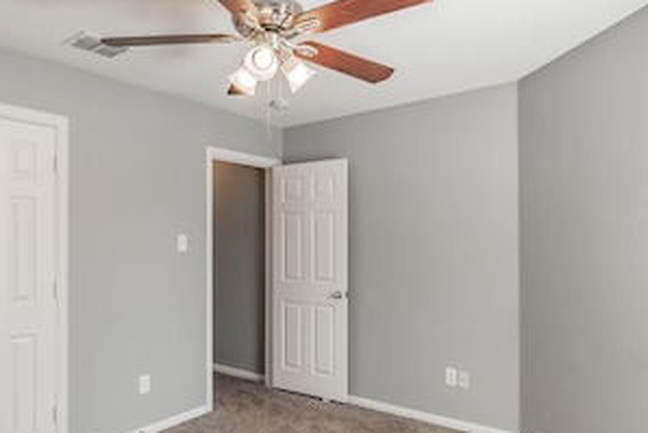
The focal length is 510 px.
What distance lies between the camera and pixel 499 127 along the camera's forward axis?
3435 mm

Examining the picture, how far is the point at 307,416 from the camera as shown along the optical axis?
12.1 ft

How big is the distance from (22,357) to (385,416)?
8.09 ft

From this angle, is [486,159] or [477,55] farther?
[486,159]

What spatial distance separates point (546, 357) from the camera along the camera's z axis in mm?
2978

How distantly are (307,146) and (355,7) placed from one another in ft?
8.99

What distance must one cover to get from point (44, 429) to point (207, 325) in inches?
50.1

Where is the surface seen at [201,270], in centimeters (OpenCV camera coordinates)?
(-92, 42, 373)

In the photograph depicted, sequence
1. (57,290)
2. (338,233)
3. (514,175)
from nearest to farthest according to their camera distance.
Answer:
(57,290)
(514,175)
(338,233)

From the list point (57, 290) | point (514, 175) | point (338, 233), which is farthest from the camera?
point (338, 233)

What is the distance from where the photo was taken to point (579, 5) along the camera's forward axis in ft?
7.69

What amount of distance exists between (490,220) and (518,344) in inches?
32.7

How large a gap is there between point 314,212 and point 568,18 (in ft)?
7.37

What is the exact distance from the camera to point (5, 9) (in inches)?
89.5

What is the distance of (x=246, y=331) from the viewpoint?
4746 mm

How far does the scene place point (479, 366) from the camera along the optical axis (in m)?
3.42

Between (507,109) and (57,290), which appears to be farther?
(507,109)

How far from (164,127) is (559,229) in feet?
8.48

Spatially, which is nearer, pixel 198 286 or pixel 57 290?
pixel 57 290

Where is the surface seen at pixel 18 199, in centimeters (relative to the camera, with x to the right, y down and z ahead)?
(-167, -8, 271)

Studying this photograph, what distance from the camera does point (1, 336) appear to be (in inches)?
103

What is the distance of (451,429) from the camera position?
3466 millimetres

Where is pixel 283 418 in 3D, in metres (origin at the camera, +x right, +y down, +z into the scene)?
(-0.30, 1.50, 3.62)
